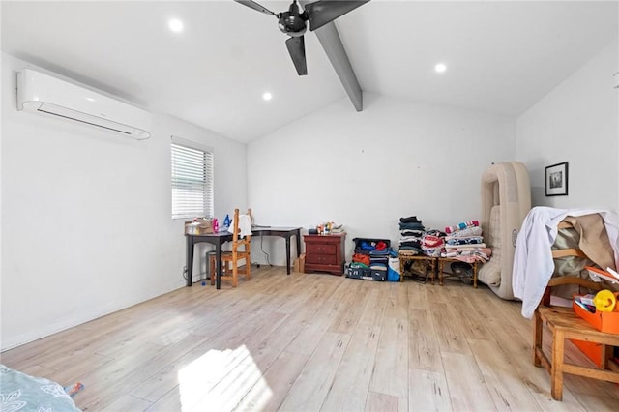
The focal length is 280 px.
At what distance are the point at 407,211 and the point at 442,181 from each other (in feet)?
2.42

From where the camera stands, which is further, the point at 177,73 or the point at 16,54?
the point at 177,73

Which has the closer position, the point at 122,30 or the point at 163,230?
the point at 122,30

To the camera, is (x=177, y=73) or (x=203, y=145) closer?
(x=177, y=73)

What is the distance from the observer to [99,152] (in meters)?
3.00

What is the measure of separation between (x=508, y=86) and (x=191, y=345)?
14.6 feet

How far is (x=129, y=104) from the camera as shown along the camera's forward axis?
312cm

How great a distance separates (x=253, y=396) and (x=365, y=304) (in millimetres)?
1890

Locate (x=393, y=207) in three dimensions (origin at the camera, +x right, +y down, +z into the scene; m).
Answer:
(1.45, 0.03, 4.81)

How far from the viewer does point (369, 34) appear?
3010 mm

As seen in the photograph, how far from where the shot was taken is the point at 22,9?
202 cm

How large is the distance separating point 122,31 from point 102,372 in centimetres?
272

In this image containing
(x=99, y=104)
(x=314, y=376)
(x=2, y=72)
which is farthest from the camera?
(x=99, y=104)

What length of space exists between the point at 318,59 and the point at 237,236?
2.70 m

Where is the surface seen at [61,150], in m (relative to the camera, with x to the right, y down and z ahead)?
(-2.39, -0.54, 2.67)

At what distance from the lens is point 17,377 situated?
1121 millimetres

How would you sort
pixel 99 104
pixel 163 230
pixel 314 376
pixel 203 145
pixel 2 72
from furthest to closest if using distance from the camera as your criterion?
pixel 203 145 → pixel 163 230 → pixel 99 104 → pixel 2 72 → pixel 314 376

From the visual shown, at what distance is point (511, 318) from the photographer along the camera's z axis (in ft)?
9.20

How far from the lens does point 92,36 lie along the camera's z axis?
2.36m

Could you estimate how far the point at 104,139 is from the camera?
3059mm

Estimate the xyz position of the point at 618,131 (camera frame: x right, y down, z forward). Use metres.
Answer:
(2.39, -0.58, 2.14)

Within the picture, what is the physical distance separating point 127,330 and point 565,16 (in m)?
4.59

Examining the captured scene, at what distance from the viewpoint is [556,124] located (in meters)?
3.05
